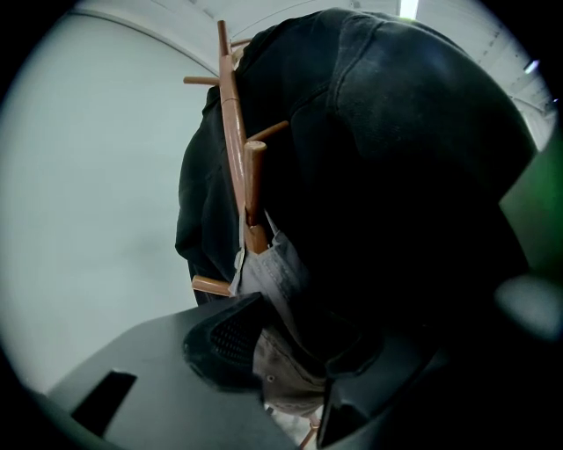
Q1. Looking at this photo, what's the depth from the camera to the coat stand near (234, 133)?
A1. 14.3 centimeters.

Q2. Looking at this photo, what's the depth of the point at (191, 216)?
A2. 23.7 centimeters.

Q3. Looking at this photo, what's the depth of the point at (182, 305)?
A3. 43.6 centimeters.

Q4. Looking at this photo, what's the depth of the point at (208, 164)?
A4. 25.1 centimeters.

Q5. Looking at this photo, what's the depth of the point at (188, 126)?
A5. 59.6 centimeters.

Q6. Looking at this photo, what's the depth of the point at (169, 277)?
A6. 42.5 centimeters.

